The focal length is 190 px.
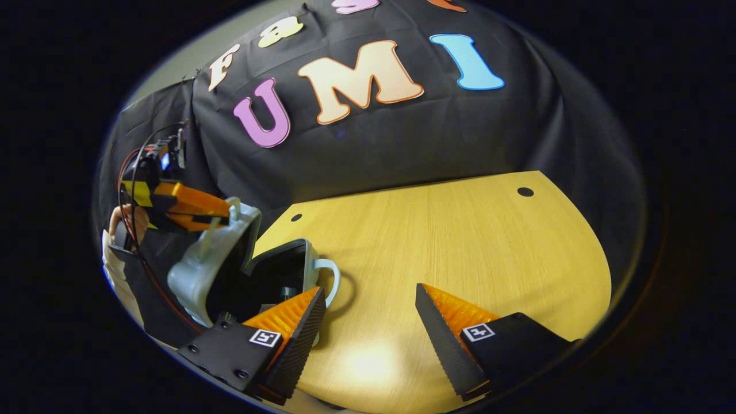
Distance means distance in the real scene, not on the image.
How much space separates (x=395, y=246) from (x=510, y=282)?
29.4cm

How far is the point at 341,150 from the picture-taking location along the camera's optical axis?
0.666m

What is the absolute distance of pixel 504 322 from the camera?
0.201 feet

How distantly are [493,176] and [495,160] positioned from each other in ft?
0.245

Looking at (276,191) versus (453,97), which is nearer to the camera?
(453,97)

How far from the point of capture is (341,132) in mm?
616

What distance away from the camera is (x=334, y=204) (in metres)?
0.774

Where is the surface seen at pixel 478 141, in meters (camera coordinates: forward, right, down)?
(0.523, 0.386, -0.284)

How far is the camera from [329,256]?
0.499 metres

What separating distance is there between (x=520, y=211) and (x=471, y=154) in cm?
29.3

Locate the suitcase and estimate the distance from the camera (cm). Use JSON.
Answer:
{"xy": [287, 270], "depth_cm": 46.1}

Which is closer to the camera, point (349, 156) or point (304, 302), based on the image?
point (304, 302)

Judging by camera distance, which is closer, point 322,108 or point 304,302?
point 304,302

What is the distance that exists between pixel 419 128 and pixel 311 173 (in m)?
0.489

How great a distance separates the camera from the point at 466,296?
278 millimetres

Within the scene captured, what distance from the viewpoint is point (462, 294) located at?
284 mm

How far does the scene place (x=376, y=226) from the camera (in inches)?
21.81

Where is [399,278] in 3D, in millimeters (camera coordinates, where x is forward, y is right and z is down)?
(371, 67, 158)

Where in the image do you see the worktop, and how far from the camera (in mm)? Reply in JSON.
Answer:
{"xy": [448, 241], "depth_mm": 412}
